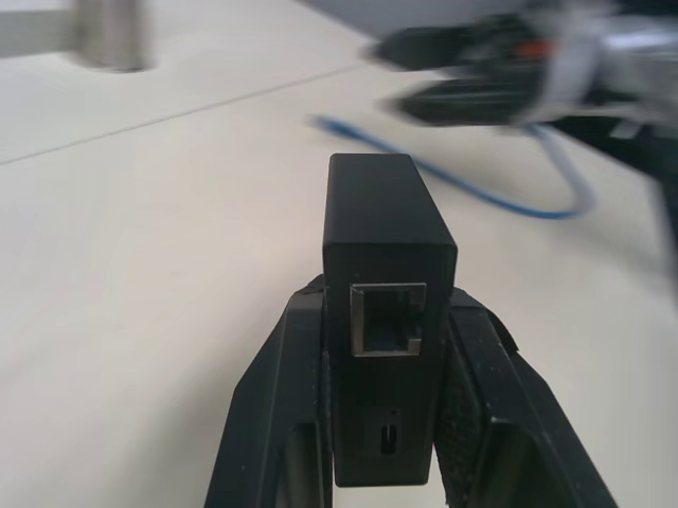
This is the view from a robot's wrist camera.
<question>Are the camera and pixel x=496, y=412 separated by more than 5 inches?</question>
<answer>no</answer>
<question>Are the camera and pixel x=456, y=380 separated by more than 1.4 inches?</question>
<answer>yes</answer>
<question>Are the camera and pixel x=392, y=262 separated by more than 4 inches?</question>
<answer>no</answer>
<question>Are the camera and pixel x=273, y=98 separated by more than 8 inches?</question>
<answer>yes</answer>
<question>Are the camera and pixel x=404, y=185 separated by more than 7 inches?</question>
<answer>no</answer>
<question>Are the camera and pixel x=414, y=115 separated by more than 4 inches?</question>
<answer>yes</answer>
